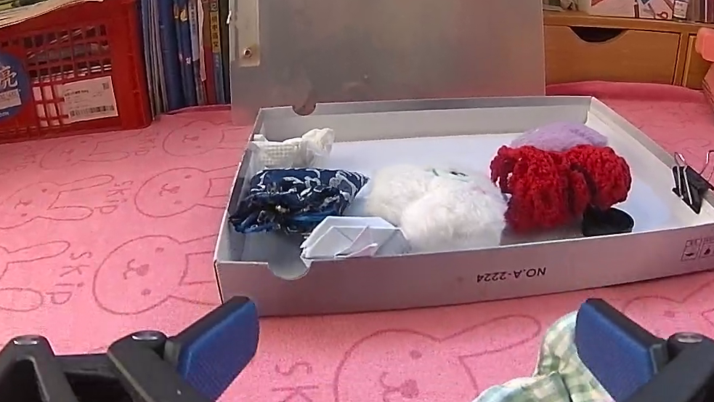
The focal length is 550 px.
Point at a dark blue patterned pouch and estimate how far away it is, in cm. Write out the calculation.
Pixel: (293, 195)
Edge pixels: (239, 199), (350, 203)
Size in the image = sqrt((350 - 239)**2 + (203 - 199)**2) = 111 px
Physical size ~ 6.3 cm
Distance = focal length * physical size / size in the image = 550 * 6.3 / 111 = 31.2 cm
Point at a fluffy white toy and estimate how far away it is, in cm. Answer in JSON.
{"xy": [436, 204], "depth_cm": 28.5}
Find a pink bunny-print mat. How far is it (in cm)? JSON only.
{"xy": [19, 273], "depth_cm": 27.5}
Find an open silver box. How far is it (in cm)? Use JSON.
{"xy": [478, 278], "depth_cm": 26.6}
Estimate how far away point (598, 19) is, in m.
0.575
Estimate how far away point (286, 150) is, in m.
0.359
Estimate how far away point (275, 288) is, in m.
0.251
